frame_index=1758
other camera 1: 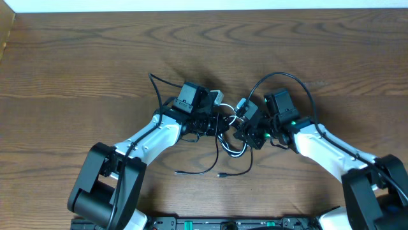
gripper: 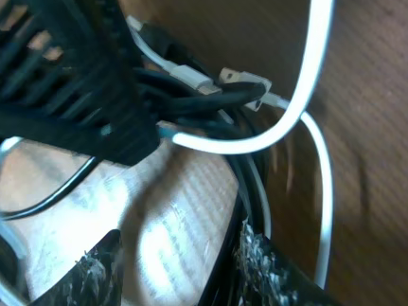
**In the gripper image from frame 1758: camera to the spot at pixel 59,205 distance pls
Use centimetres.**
Roughly 15.9 cm

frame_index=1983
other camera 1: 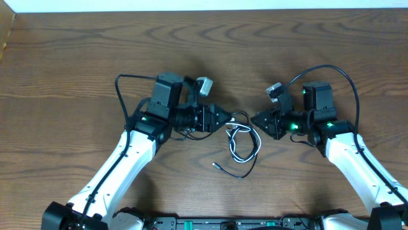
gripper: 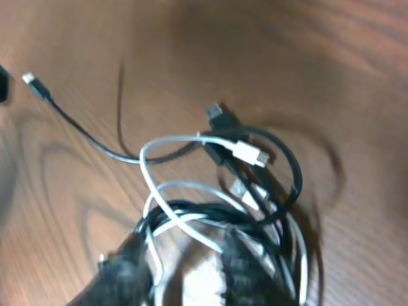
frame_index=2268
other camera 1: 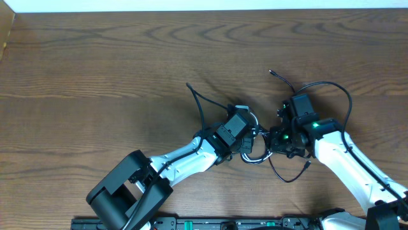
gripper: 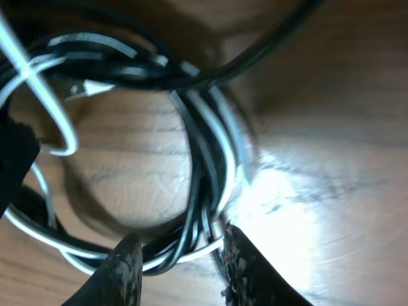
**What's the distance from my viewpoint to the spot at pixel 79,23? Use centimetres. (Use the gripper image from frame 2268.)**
Roughly 12.3 cm

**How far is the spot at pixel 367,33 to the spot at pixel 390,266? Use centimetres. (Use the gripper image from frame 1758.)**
Roughly 9.7 cm

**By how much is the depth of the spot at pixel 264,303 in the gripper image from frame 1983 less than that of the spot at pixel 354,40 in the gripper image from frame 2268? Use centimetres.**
4.2 cm

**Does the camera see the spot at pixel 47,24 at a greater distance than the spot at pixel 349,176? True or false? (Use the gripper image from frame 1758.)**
False

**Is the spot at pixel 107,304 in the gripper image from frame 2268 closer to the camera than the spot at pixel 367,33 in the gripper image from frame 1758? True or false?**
True

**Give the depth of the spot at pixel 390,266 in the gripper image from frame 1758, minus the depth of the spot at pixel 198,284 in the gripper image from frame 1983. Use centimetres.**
-9.6 cm

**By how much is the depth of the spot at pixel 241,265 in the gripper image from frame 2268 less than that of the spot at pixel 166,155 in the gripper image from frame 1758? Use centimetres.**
6.9 cm

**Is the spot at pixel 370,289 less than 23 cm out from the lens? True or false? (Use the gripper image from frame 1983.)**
True

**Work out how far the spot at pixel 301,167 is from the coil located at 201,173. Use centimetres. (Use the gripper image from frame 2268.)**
Roughly 3.9 cm

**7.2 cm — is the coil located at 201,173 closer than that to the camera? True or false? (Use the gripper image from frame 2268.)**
False

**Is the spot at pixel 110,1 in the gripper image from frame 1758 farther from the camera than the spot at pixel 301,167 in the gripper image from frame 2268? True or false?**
False

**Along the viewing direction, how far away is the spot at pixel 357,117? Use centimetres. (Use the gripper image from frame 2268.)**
Roughly 11.3 cm

